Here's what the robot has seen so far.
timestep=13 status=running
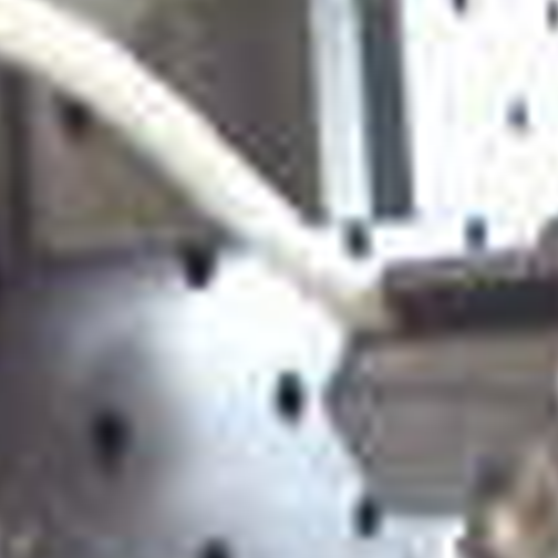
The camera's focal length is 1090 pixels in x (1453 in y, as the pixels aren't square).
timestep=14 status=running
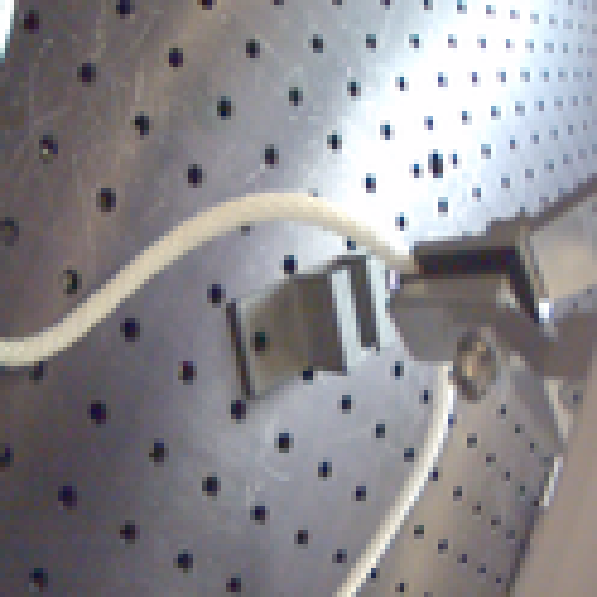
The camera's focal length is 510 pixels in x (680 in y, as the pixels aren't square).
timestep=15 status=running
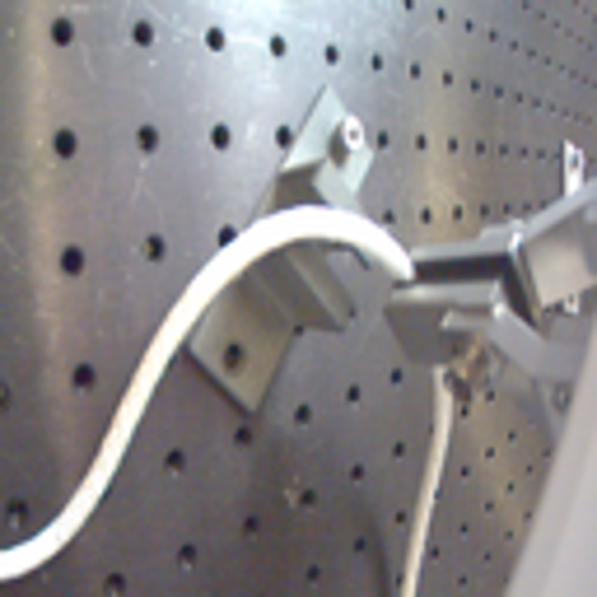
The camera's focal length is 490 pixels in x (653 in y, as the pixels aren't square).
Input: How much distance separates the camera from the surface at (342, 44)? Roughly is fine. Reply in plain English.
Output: Roughly 7 inches from the viewpoint.
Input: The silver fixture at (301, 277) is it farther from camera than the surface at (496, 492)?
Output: no
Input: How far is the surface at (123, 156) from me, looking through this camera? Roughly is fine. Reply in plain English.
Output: About 5 inches from the camera.
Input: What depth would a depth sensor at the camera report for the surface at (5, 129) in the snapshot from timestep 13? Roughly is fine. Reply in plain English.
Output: 5 inches from the camera.
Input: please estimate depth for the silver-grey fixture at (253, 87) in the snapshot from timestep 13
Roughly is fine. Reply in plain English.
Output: I'd estimate 6 inches.
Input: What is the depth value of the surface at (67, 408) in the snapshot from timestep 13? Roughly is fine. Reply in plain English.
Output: Close to 6 inches.
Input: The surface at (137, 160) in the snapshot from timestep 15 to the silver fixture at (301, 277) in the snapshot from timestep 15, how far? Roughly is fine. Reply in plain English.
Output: Around 2 inches, point to point.
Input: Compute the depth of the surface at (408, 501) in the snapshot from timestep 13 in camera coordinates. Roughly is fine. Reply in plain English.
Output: Roughly 5 inches.
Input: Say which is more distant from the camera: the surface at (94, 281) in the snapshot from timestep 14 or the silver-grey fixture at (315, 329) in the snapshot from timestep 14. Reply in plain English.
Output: The silver-grey fixture at (315, 329) in the snapshot from timestep 14 is deeper.
